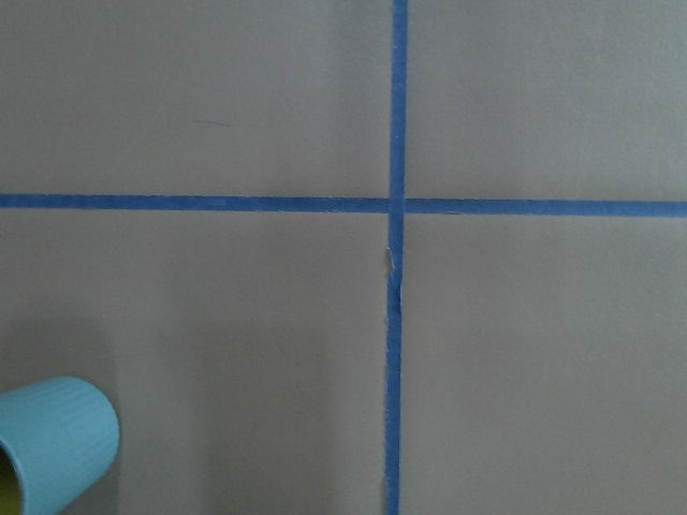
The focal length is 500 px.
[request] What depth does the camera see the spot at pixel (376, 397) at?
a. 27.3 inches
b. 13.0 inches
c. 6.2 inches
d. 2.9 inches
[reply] b
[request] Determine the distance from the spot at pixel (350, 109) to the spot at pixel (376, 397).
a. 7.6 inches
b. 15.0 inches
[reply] a
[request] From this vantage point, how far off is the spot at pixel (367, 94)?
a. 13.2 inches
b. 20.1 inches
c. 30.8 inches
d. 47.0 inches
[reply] a
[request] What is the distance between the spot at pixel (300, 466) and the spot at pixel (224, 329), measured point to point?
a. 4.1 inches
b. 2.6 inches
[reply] a
